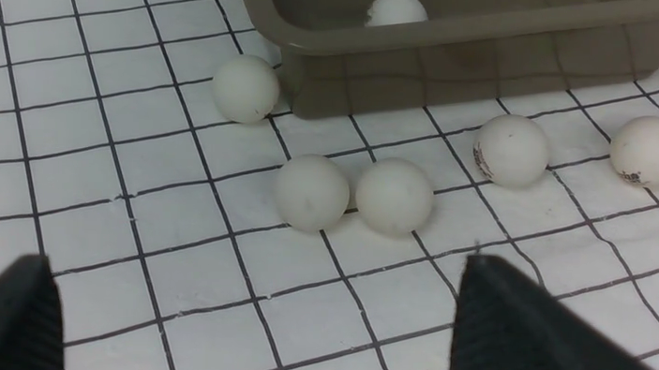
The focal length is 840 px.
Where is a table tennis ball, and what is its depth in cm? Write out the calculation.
Position in the image: (511, 149)
Edge pixels: (477, 133), (546, 167)
Span in the image = √((546 - 477)² + (167 - 133)²) = 77 px
Physical span ≈ 4.0 cm
Distance from the camera = focal length · physical span / span in the image = 840 · 4.0 / 77 = 43.6 cm
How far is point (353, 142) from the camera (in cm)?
50.0
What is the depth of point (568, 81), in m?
0.531
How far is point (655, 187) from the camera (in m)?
0.489
